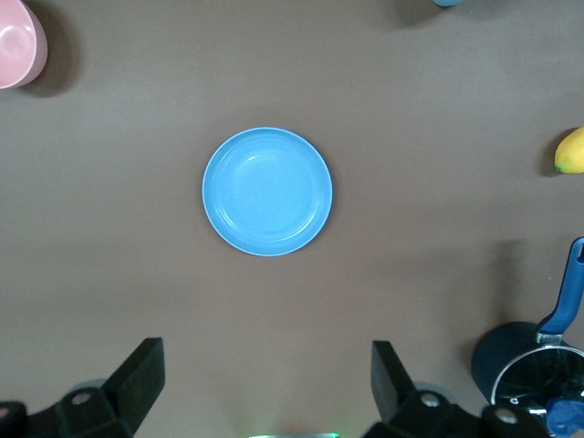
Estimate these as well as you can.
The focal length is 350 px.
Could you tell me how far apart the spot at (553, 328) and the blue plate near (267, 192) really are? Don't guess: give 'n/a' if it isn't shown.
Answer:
47.9 cm
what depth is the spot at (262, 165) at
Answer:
54.9 cm
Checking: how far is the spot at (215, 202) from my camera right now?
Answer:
55.9 cm
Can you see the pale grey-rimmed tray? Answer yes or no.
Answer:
no
